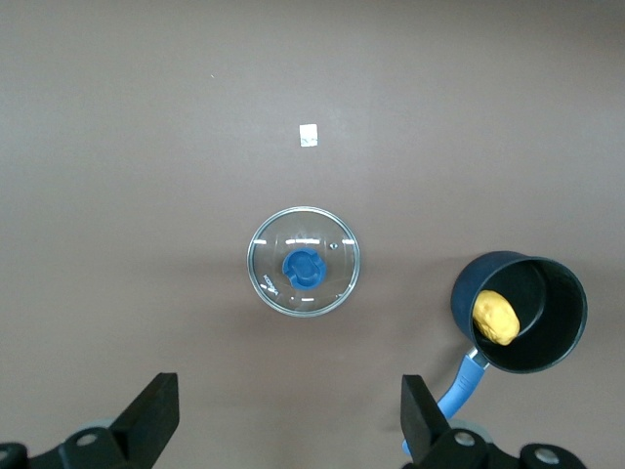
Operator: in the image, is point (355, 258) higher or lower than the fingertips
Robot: higher
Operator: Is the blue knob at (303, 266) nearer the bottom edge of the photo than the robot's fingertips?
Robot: no
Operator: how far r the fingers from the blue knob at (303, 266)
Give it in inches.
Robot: 14.4 in
